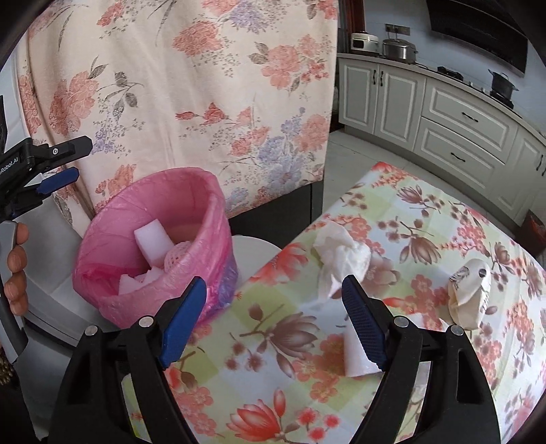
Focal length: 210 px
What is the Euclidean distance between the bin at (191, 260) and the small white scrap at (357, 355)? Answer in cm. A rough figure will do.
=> 17 cm or so.
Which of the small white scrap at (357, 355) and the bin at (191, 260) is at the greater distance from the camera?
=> My answer is the bin.
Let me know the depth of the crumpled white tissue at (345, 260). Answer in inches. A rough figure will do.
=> Close to 8 in.
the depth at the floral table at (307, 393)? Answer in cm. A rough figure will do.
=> 15 cm.
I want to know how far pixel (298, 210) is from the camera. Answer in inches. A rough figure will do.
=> Estimated at 29 in.
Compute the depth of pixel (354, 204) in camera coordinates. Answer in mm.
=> About 310 mm from the camera.
